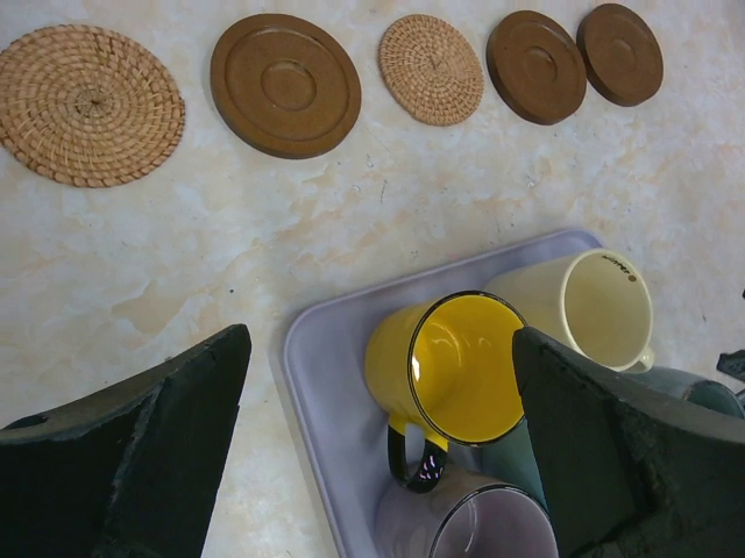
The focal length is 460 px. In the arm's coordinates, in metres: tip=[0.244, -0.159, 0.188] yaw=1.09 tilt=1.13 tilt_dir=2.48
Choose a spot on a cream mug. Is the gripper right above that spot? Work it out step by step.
Cream mug: at (588, 299)
Spot straight below the gripper: (294, 360)
Gap right in the image ≈ 0.206 m
Gap up in the image ≈ 0.046 m
Image right, in the arm's axes = (cos(yaw), sin(yaw)) = (cos(1.09), sin(1.09)) = (0.462, 0.887)
Image up, in the arm's axes = (-sin(yaw), cos(yaw)) = (-0.887, 0.462)
Move = gap right * image right + gap up * image up = 0.206 * (0.462, 0.887) + 0.046 * (-0.887, 0.462) = (0.054, 0.204) m
New position = tip + move = (0.244, -0.159) + (0.054, 0.204) = (0.298, 0.045) m
Distance to move = sqrt(0.054^2 + 0.204^2) = 0.211 m
Lined up (within 0.02 m)? 0.211 >= 0.02, so no
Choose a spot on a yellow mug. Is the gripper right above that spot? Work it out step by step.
Yellow mug: at (438, 357)
Spot straight below the gripper: (294, 360)
Gap right in the image ≈ 0.104 m
Gap up in the image ≈ 0.004 m
Image right, in the arm's axes = (cos(yaw), sin(yaw)) = (cos(1.09), sin(1.09)) = (0.462, 0.887)
Image up, in the arm's axes = (-sin(yaw), cos(yaw)) = (-0.887, 0.462)
Move = gap right * image right + gap up * image up = 0.104 * (0.462, 0.887) + 0.004 * (-0.887, 0.462) = (0.044, 0.094) m
New position = tip + move = (0.244, -0.159) + (0.044, 0.094) = (0.288, -0.065) m
Distance to move = sqrt(0.044^2 + 0.094^2) = 0.104 m
Lined up (within 0.02 m)? 0.104 >= 0.02, so no
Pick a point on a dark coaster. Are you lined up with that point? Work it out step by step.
Dark coaster: at (285, 81)
Spot straight below the gripper: (294, 360)
Gap right in the image ≈ -0.018 m
Gap up in the image ≈ 0.201 m
Image right, in the arm's axes = (cos(yaw), sin(yaw)) = (cos(1.09), sin(1.09)) = (0.462, 0.887)
Image up, in the arm's axes = (-sin(yaw), cos(yaw)) = (-0.887, 0.462)
Move = gap right * image right + gap up * image up = -0.018 * (0.462, 0.887) + 0.201 * (-0.887, 0.462) = (-0.187, 0.077) m
New position = tip + move = (0.244, -0.159) + (-0.187, 0.077) = (0.057, -0.082) m
Distance to move = sqrt((-0.187)^2 + 0.077^2) = 0.202 m
Lined up (within 0.02 m)? 0.202 >= 0.02, so no
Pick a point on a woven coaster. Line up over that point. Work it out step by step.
Woven coaster: at (91, 107)
Spot straight below the gripper: (294, 360)
Gap right in the image ≈ -0.137 m
Gap up in the image ≈ 0.154 m
Image right, in the arm's axes = (cos(yaw), sin(yaw)) = (cos(1.09), sin(1.09)) = (0.462, 0.887)
Image up, in the arm's axes = (-sin(yaw), cos(yaw)) = (-0.887, 0.462)
Move = gap right * image right + gap up * image up = -0.137 * (0.462, 0.887) + 0.154 * (-0.887, 0.462) = (-0.200, -0.050) m
New position = tip + move = (0.244, -0.159) + (-0.200, -0.050) = (0.044, -0.209) m
Distance to move = sqrt((-0.200)^2 + (-0.050)^2) = 0.206 m
Lined up before moving (within 0.02 m)? 0.206 >= 0.02, so no
